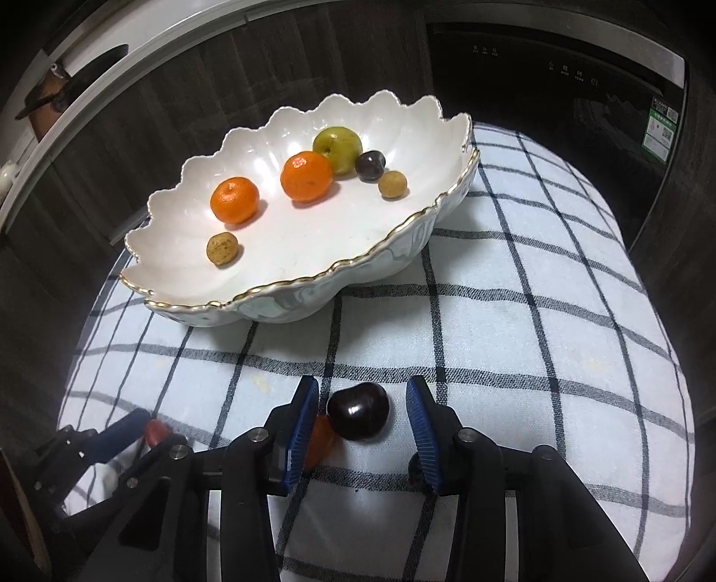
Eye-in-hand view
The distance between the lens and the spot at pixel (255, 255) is 0.20 m.
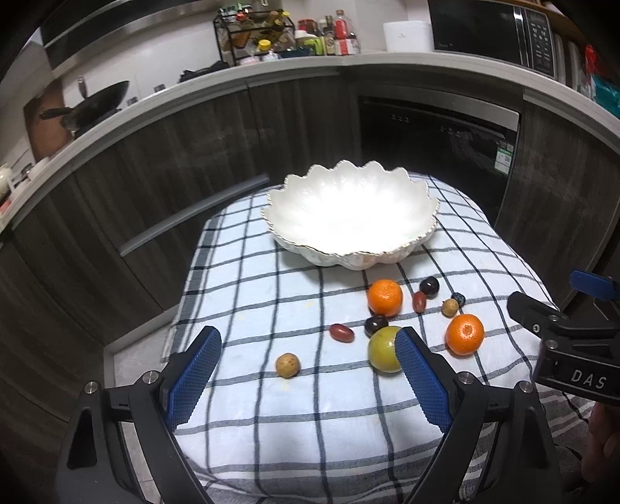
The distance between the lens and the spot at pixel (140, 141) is 0.48 m.
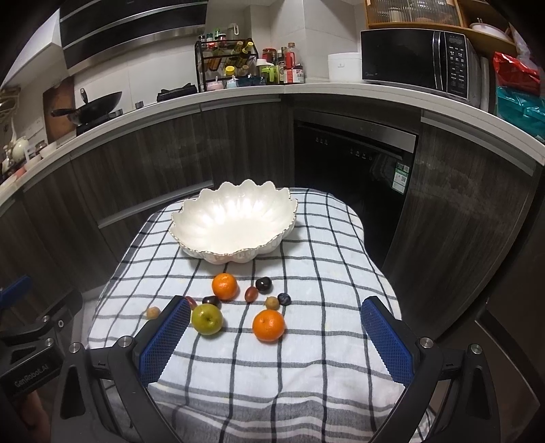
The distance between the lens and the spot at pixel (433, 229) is 0.44 m.
